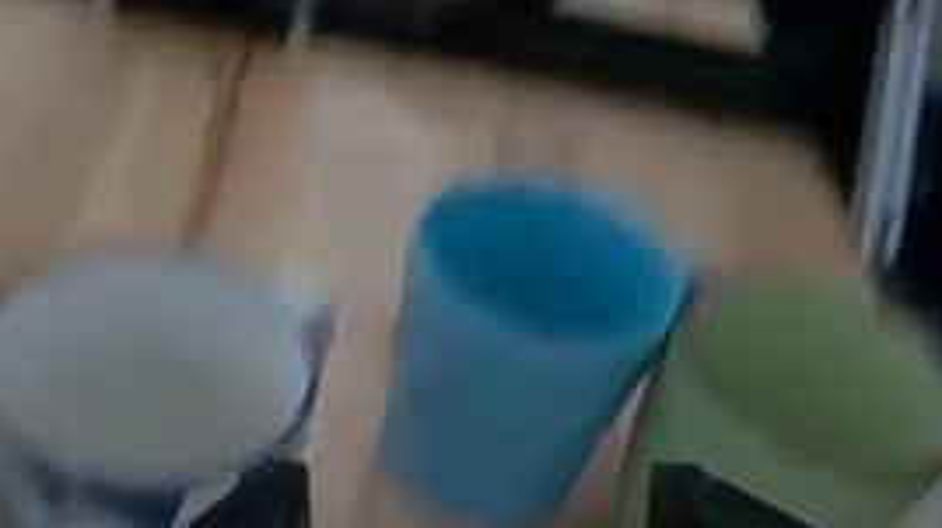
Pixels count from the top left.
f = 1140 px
<question>Measure longest side of the blue mug at pixel (544, 284). [inches] Just the number.</question>
<answer>4.7</answer>
<question>Could you estimate how far the blue mug at pixel (544, 284) is from the camera (inches)? Just the number.</question>
<answer>16.2</answer>
<question>Which object has the greater depth, the white mug at pixel (141, 372) or the green mug at pixel (800, 400)?</question>
<answer>green mug</answer>
